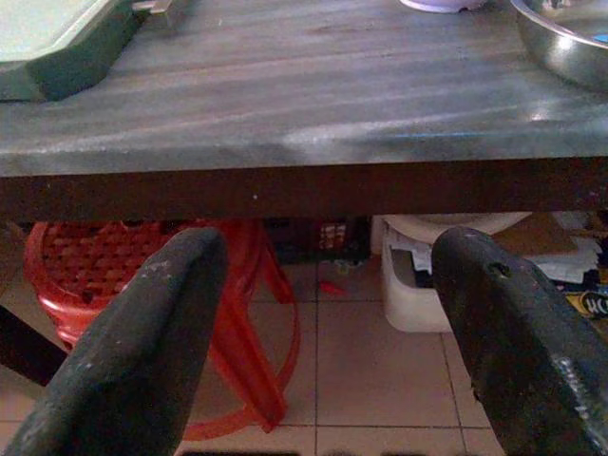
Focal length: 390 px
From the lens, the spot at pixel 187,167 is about 19.7 cm away.
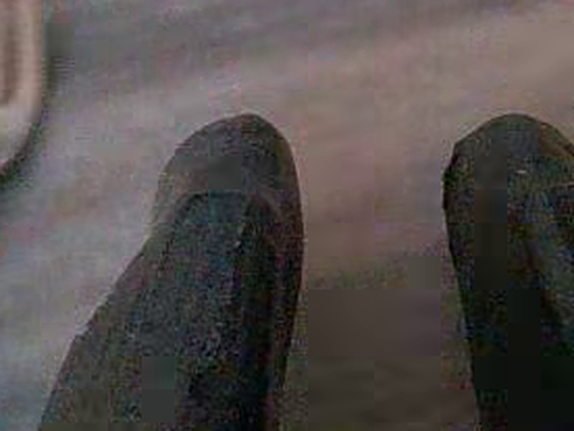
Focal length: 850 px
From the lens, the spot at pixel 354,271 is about 9.8 cm away.
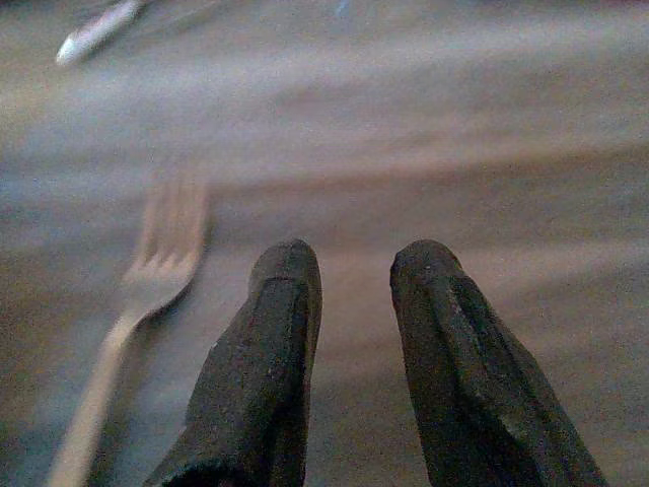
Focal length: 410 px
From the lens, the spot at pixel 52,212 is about 15.3 cm away.
